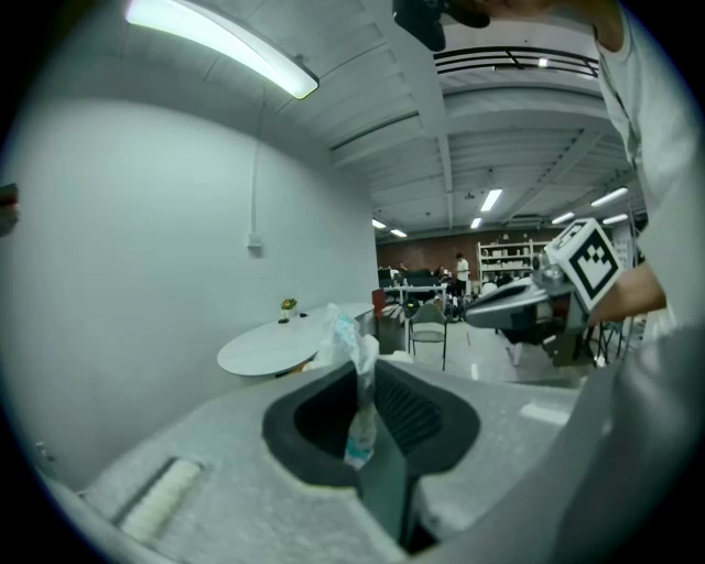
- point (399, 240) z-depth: 16.0 ft
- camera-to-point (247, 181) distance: 3.0 ft
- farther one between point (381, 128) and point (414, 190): point (414, 190)
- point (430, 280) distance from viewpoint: 12.5 ft
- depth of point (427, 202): 11.0 ft
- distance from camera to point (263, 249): 3.5 ft
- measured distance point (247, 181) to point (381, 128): 4.6 ft
